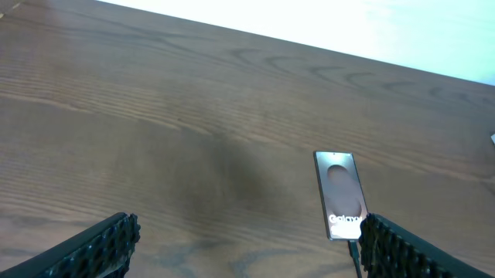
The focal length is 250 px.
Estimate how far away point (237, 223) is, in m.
0.386
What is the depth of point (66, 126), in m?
0.430
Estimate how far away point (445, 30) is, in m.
0.609
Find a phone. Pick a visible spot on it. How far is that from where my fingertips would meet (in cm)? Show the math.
Where the fingertips would meet: pixel (246, 227), depth ~ 9.5 cm
Phone: pixel (341, 190), depth ~ 44.6 cm
Ahead = object depth - fingertip depth = 44.6 - 9.5 = 35.1 cm
Right of the fingertips ~ 16.5 cm
Down from the fingertips ~ 5.8 cm
Total distance = sqrt(ahead**2 + right**2 + down**2) = sqrt(35.1**2 + 16.5**2 + 5.8**2) = 39.2 cm
